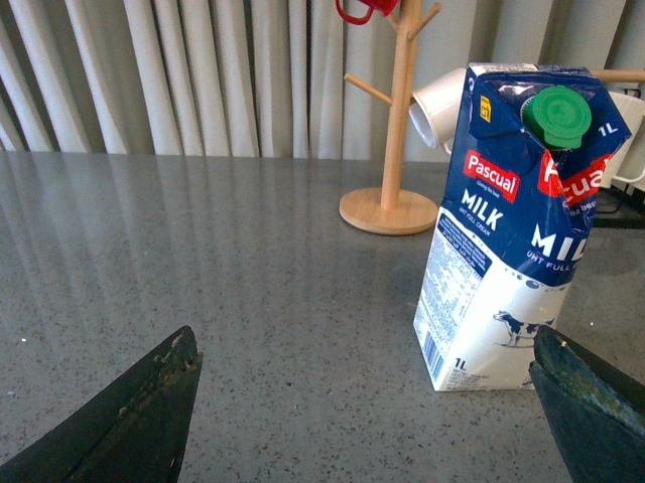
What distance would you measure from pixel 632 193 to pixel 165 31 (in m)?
0.734

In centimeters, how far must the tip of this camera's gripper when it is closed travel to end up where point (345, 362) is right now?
20.9

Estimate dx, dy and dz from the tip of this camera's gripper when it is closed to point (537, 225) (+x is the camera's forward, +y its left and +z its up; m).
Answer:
(0.096, -0.097, 0.032)

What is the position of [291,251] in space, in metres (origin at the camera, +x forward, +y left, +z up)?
(0.441, 0.033, -0.004)

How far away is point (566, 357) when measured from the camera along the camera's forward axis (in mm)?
85

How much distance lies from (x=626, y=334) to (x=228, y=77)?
624mm

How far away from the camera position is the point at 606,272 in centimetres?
42.8

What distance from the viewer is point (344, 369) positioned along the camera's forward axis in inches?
11.56

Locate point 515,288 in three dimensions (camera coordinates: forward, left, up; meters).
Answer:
(0.215, -0.104, -0.022)

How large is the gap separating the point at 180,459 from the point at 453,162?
0.235 meters

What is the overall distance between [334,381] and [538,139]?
7.78 inches

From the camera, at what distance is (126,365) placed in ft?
0.948

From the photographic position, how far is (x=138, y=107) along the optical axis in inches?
27.62

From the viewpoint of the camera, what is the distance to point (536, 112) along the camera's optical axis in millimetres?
200

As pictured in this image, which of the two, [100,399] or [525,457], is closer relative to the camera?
[100,399]

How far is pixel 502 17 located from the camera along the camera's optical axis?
24.21 inches

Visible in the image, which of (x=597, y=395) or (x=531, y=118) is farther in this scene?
(x=531, y=118)

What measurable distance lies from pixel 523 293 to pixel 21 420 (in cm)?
30.6

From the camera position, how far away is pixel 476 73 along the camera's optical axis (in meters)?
0.220

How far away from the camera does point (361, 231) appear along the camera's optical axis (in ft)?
1.601

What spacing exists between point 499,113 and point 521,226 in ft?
0.196

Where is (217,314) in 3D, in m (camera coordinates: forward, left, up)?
(0.344, 0.090, -0.057)

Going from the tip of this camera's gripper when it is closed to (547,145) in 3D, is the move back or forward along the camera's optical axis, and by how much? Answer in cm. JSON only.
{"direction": "forward", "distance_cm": 9.4}

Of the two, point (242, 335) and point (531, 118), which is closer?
point (531, 118)

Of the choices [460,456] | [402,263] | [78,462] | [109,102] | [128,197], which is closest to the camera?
[78,462]

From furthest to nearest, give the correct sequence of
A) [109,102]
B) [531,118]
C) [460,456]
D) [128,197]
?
[109,102] > [128,197] > [460,456] > [531,118]

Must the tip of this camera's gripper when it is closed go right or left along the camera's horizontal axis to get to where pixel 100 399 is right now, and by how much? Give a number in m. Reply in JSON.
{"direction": "left", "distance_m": 0.049}
